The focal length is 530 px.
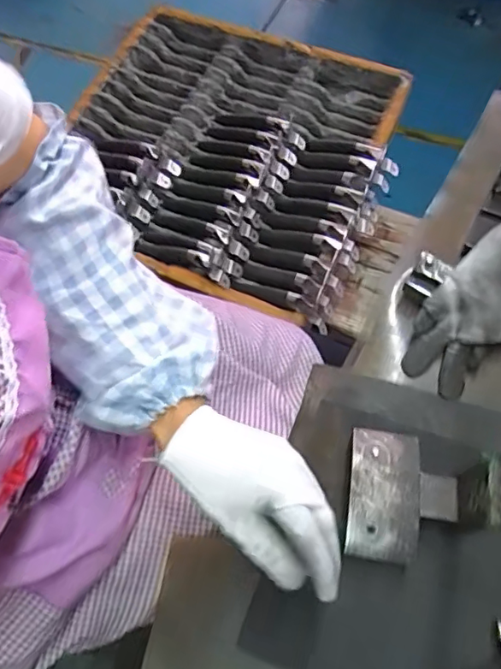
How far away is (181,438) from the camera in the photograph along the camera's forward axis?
0.37 metres

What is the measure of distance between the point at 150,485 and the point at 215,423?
15.2 centimetres

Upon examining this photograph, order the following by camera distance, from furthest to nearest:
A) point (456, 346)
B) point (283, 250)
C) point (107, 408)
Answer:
point (283, 250), point (456, 346), point (107, 408)

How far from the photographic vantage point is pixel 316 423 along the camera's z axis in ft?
1.60

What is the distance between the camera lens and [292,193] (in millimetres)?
875

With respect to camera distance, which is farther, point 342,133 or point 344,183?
point 342,133

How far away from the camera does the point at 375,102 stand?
0.98m

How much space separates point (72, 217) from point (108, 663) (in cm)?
108.0

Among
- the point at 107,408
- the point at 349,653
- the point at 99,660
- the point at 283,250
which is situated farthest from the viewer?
the point at 99,660

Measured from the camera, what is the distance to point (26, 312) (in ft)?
0.98

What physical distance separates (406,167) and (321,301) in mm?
1097

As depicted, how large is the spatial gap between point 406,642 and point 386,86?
90.3 cm

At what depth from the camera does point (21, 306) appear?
295 millimetres

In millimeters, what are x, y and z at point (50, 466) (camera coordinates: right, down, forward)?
(-147, 96, 397)

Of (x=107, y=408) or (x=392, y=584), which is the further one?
(x=392, y=584)

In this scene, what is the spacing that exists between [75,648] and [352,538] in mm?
265

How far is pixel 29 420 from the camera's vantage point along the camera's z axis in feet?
0.97

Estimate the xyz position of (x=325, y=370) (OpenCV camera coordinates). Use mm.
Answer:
(70, 33, 511)

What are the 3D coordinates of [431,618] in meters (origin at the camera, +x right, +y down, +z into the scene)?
(0.135, 0.212, 0.422)

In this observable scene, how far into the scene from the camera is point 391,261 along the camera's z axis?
1.01 metres

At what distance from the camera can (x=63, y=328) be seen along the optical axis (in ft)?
1.23

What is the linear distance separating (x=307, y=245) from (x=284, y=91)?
35.7 cm

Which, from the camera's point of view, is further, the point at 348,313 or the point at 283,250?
the point at 348,313
